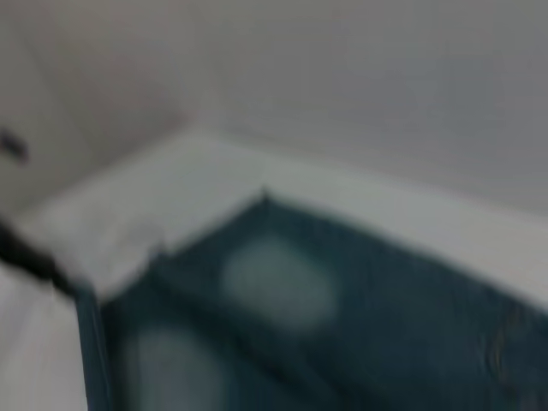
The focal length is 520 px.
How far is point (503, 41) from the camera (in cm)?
41.5
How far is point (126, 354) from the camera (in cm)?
50.9
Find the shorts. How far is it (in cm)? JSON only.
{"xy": [342, 335], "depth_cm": 44.4}
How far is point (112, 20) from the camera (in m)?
0.964
